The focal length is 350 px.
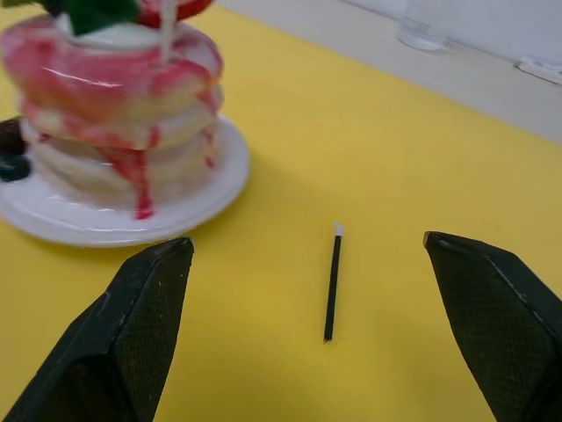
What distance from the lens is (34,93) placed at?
0.12m

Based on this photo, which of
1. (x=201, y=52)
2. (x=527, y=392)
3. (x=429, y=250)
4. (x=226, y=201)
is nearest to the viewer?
(x=527, y=392)

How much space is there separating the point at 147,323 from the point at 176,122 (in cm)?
8.3

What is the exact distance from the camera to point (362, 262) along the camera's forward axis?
0.548ft

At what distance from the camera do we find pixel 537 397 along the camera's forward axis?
0.199 feet

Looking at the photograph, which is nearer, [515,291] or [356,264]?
[515,291]

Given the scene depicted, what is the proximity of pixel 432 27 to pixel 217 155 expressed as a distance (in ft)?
1.49

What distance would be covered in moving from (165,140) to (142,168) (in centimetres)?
1.4

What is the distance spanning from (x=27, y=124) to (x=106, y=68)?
0.05 m

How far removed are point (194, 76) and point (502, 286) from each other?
11.6cm

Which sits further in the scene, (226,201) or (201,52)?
(226,201)

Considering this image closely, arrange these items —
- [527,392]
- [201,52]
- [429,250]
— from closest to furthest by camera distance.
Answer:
[527,392]
[429,250]
[201,52]

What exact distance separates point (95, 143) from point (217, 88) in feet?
0.17

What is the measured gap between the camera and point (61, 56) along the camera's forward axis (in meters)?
0.11

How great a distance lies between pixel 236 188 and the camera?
0.547 feet

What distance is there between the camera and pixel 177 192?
0.487ft

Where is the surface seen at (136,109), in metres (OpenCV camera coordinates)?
(-0.049, -0.035, 0.118)

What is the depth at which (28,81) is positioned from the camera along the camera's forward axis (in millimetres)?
114

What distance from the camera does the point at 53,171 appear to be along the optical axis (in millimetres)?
137

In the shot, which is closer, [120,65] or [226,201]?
[120,65]

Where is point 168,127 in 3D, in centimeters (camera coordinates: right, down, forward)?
(-4.2, -3.1, 12.8)

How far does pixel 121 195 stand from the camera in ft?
0.45

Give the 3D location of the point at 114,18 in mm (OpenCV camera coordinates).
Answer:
(-55, -63, 114)
